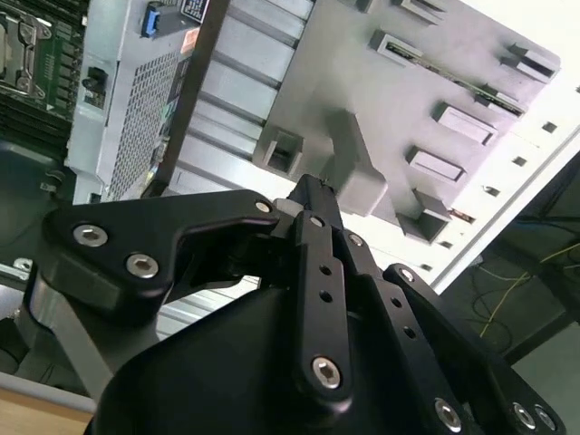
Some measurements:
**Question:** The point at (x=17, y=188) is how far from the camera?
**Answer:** 318 mm

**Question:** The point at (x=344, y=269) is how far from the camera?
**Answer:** 114 mm

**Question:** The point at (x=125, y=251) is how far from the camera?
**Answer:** 72 mm

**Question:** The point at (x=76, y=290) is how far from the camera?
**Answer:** 68 mm

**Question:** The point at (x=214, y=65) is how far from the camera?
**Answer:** 329 mm

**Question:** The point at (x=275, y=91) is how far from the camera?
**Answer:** 340 mm

